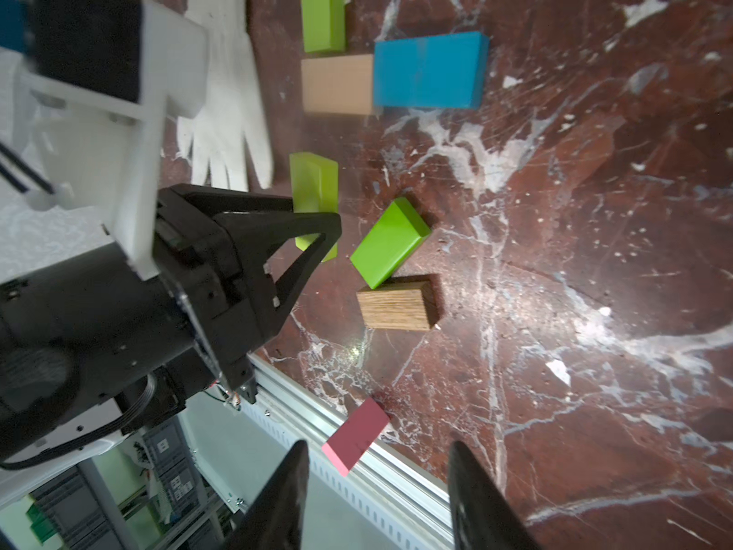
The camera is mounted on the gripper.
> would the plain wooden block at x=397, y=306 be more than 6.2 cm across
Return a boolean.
False
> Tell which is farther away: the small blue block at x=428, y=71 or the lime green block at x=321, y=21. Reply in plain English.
Of the small blue block at x=428, y=71 and the lime green block at x=321, y=21, the one with the larger depth is the lime green block.
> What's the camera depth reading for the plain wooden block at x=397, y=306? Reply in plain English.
In camera coordinates, the plain wooden block at x=397, y=306 has a depth of 22.3 cm.
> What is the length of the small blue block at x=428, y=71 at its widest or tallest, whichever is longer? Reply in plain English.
The real-world length of the small blue block at x=428, y=71 comes to approximately 6.1 cm.
